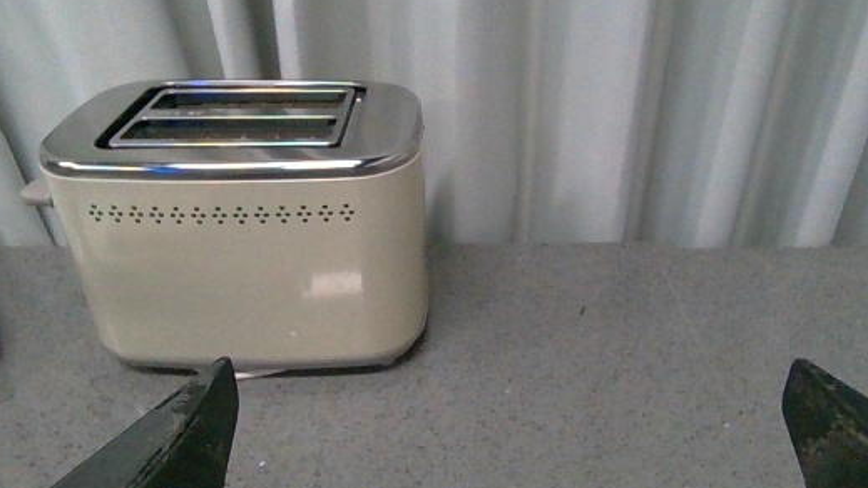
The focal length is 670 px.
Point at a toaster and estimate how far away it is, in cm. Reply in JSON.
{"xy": [243, 238], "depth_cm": 43.1}
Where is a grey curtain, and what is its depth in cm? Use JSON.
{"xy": [659, 19], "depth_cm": 57.4}
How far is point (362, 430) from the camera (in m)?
0.46
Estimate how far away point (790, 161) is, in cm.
65.8
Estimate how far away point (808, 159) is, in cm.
65.0
